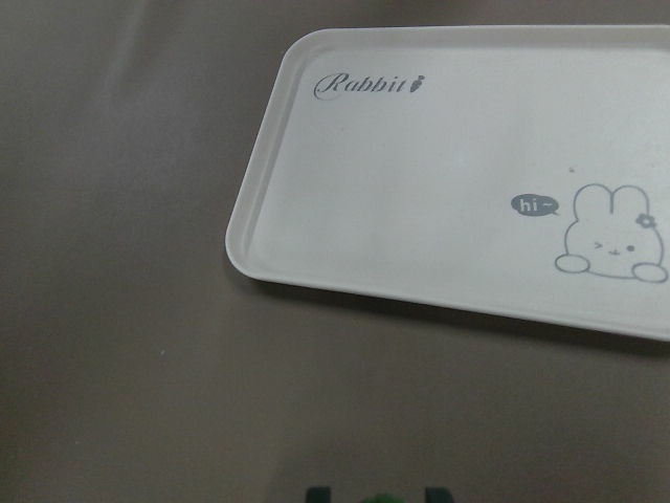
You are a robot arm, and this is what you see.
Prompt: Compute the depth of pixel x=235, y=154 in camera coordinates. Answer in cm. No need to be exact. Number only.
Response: 39

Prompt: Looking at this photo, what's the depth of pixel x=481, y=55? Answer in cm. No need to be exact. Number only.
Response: 37

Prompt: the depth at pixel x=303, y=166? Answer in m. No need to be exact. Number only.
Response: 0.37

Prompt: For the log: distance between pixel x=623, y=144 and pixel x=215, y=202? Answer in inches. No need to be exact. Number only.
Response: 11

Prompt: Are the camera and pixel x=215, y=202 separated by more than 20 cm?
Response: Yes.

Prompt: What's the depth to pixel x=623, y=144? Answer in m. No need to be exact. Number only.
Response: 0.31

